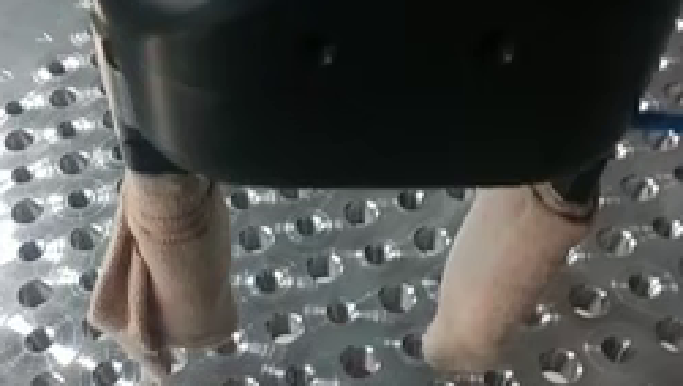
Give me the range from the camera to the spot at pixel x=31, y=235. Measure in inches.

8.5 in

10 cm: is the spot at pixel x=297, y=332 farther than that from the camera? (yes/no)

yes

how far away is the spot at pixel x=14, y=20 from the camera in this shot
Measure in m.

0.275 m

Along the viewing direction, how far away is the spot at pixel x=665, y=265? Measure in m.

0.206 m

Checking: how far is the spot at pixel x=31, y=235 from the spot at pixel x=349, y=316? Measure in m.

0.088 m

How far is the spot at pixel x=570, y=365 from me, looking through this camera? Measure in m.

0.187 m

